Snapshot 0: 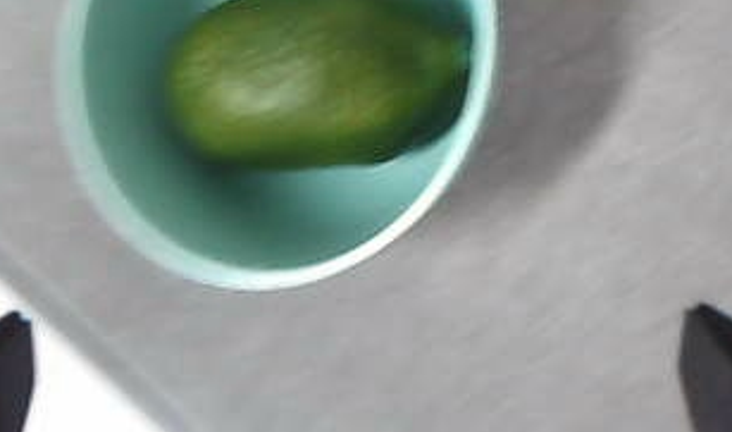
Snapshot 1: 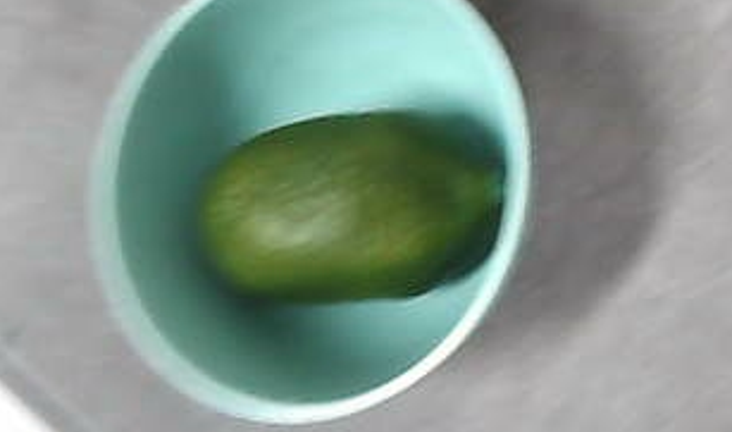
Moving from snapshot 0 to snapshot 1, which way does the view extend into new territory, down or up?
up
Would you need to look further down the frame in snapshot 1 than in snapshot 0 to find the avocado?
yes
